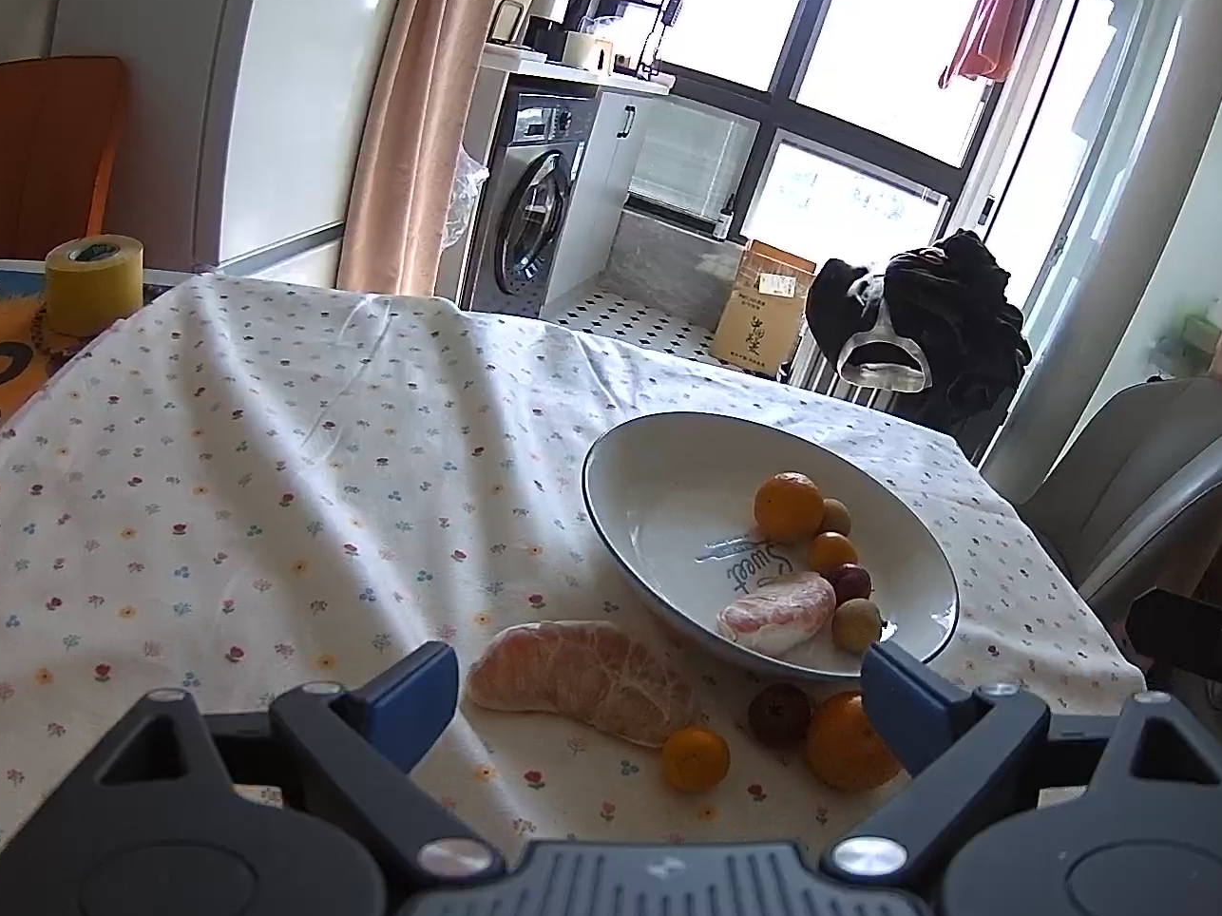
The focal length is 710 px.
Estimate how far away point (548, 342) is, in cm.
54.6
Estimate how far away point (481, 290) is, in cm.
176.0
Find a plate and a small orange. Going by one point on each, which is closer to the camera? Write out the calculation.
Plate: at (672, 481), depth ≈ 39.9 cm
Small orange: at (694, 755), depth ≈ 24.5 cm
Compare the depths: 24.5 < 39.9
Closer: small orange
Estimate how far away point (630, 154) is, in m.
2.531
